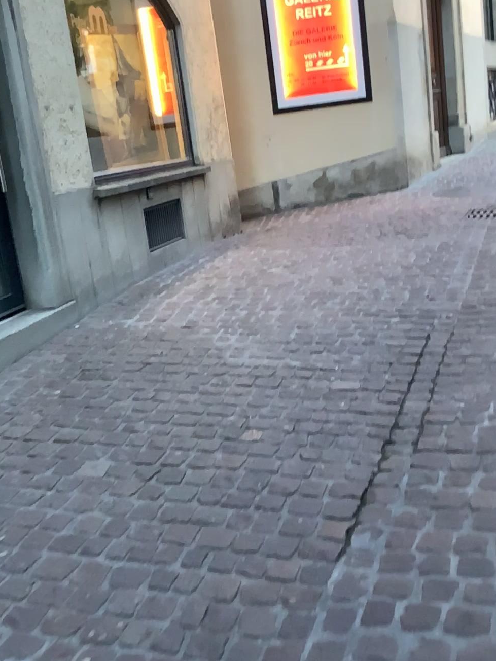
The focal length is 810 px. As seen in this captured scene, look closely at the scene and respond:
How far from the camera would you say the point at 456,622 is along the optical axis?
6.16 ft

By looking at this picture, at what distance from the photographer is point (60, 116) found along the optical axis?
4.64 m

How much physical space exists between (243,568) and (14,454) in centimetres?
114

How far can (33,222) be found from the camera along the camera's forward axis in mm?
4390

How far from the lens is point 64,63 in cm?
467

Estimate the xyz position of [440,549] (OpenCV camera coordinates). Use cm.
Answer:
(51, 58, 216)

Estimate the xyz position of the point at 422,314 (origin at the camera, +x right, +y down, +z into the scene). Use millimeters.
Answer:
(911, -86, 4209)

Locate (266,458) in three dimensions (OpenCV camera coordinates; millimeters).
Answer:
(62, 437, 2782)

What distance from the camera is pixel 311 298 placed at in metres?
4.66

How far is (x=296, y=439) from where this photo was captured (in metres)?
2.91

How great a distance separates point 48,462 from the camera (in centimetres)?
287

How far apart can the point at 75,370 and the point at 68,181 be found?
141 centimetres

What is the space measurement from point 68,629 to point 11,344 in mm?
2186

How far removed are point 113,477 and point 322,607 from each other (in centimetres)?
97

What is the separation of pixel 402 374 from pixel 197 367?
36.7 inches

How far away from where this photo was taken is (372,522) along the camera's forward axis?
234 cm

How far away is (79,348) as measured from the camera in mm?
4096
